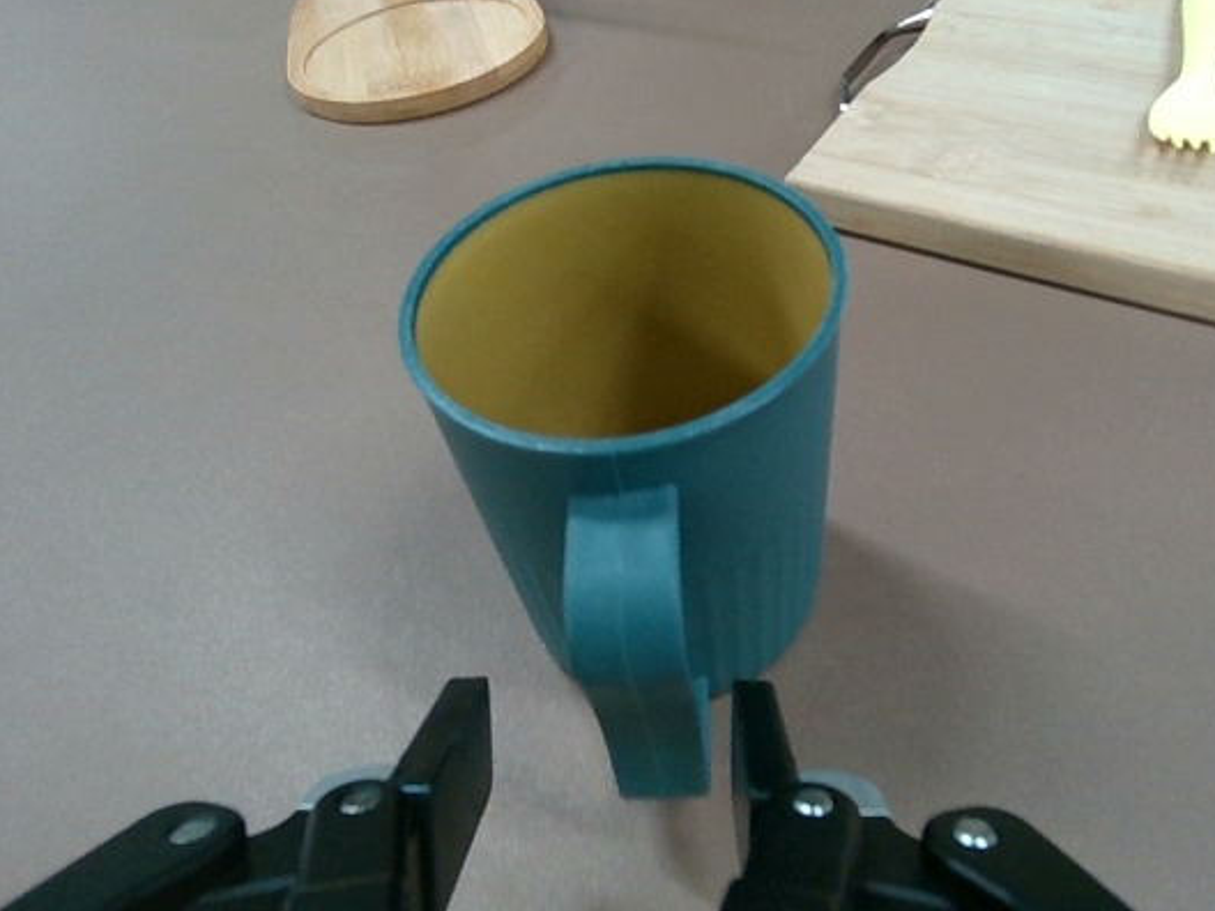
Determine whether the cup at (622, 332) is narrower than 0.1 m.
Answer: Yep
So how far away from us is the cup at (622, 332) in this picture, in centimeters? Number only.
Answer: 22
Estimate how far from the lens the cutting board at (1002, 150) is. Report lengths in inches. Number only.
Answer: 13
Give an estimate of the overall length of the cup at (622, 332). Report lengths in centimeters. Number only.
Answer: 12
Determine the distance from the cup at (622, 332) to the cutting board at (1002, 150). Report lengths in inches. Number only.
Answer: 7
